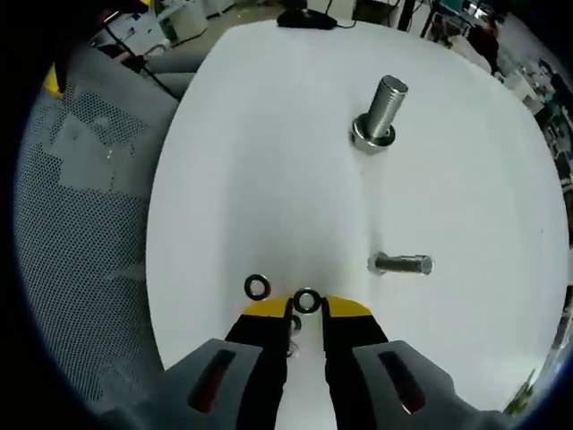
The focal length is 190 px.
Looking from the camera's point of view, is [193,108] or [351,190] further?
[193,108]

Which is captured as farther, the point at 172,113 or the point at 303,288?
the point at 172,113

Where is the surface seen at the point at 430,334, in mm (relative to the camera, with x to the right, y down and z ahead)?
(109, 102, 106)

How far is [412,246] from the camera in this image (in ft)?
0.412

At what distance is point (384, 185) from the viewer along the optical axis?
0.138 meters

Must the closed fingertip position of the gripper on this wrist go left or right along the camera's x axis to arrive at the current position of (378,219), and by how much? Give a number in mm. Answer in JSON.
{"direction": "right", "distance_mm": 46}

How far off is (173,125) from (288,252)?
0.623 ft

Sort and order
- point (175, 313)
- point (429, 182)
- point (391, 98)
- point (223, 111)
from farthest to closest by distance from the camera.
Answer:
point (223, 111) → point (429, 182) → point (175, 313) → point (391, 98)

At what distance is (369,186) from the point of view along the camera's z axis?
0.138 metres

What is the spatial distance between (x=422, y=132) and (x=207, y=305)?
0.250 metres

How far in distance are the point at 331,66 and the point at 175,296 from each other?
291 mm

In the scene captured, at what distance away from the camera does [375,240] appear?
0.128 m

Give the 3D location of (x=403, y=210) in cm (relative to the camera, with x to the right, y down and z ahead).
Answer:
(8.0, -0.2, 13.2)

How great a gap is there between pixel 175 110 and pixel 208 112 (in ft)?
0.215

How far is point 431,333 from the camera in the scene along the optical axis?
0.107 m

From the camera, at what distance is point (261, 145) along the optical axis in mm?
149

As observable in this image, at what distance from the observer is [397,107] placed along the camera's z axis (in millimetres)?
98

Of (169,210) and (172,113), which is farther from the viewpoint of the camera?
(172,113)

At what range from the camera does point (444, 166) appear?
0.465 feet

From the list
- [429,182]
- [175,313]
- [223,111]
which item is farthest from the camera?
[223,111]

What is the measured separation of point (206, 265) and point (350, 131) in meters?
0.162

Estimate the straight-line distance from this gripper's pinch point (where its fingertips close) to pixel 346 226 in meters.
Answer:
0.051

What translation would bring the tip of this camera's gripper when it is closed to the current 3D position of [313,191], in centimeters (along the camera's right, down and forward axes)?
(-0.2, -7.2, 1.0)

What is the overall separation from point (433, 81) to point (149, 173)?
40.3cm

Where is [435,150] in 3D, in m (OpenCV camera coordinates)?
(0.134, -0.062, 0.146)

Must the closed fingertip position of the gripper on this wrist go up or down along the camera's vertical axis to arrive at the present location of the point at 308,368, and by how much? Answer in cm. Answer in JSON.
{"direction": "down", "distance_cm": 6.0}

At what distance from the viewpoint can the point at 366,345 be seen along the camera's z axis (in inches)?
2.37
